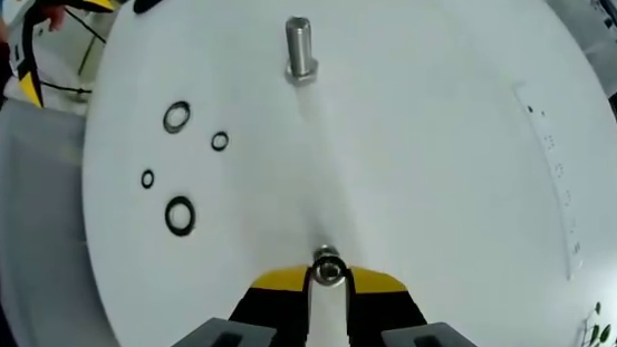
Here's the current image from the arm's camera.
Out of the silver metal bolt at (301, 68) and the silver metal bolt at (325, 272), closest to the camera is the silver metal bolt at (325, 272).
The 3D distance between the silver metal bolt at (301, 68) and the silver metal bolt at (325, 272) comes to 161 mm.
